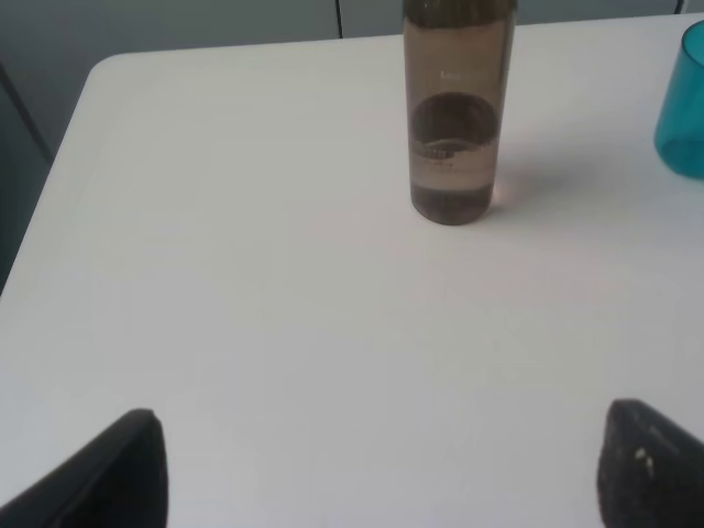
1. Tell me the distance from the viewpoint to the spot at pixel (540, 172). Round it. Say it as you would aloud.
Twenty inches.
2. Compare the spot at pixel (686, 19) with the spot at pixel (271, 363): which one is closer to the camera?
The spot at pixel (271, 363).
3. Which has the larger distance to the camera, the spot at pixel (224, 131) or the spot at pixel (457, 85)?
The spot at pixel (224, 131).
4. Using depth, how far is the spot at pixel (686, 19) from the spot at pixel (457, 85)? Round it. Say it as you would aloud.
Fifteen inches.
5. Please compute the straight-line distance between the spot at pixel (537, 452) and the spot at pixel (271, 363). Round it. Say it as you would aloud.
Seven inches.
